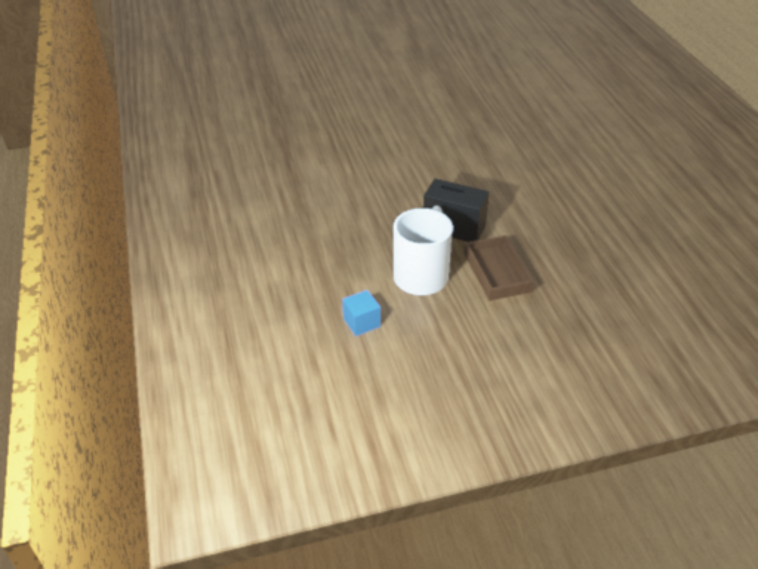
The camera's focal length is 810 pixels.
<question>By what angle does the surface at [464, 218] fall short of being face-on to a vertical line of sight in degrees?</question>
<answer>90</answer>
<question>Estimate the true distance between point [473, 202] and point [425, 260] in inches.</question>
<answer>5</answer>
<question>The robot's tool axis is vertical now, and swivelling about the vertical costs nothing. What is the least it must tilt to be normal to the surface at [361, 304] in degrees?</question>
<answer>1</answer>
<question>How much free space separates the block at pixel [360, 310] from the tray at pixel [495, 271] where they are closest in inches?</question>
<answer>6</answer>
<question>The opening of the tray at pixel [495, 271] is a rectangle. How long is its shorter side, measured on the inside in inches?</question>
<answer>2</answer>
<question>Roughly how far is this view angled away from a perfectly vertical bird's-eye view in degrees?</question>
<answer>46</answer>
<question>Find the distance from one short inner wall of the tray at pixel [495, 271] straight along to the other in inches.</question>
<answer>3</answer>
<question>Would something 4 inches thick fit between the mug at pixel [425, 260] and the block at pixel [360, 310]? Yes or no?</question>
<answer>no</answer>
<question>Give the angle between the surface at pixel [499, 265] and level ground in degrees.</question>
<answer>0</answer>
